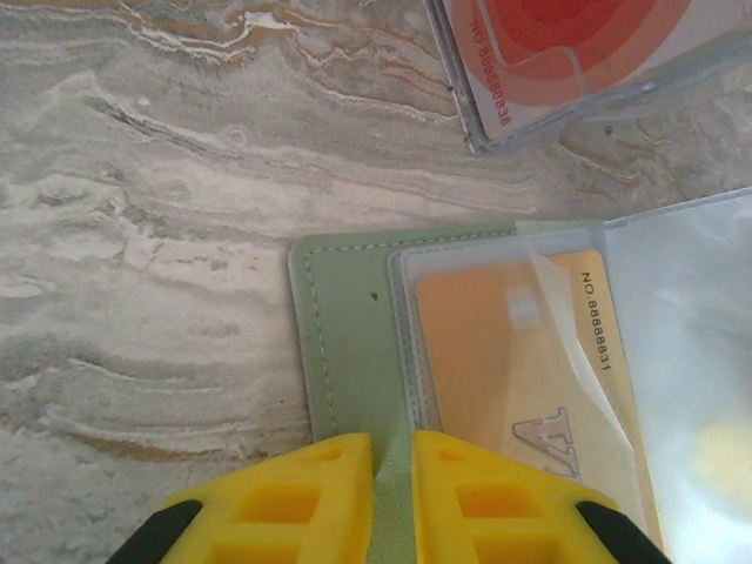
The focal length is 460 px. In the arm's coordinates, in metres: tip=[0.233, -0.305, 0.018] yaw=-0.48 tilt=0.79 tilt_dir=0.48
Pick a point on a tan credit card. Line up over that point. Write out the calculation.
Tan credit card: at (512, 398)
Going straight down, the gripper lands at: (382, 454)
Offset right in the picture ≈ 0.028 m
Offset up in the picture ≈ 0.010 m
Picture right, in the arm's axes = (cos(yaw), sin(yaw)) = (cos(-0.48), sin(-0.48)) = (0.887, -0.462)
Picture up, in the arm's axes = (-sin(yaw), cos(yaw)) = (0.462, 0.887)
Move = offset right × picture right + offset up × picture up = 0.028 × (0.887, -0.462) + 0.010 × (0.462, 0.887) = (0.029, -0.004) m
New position = tip + move = (0.233, -0.305) + (0.029, -0.004) = (0.262, -0.309) m
Length of the move = √(0.029² + (-0.004)²) = 0.029 m
Lined up before the move (within 0.02 m)? 0.029 ≥ 0.02, so no
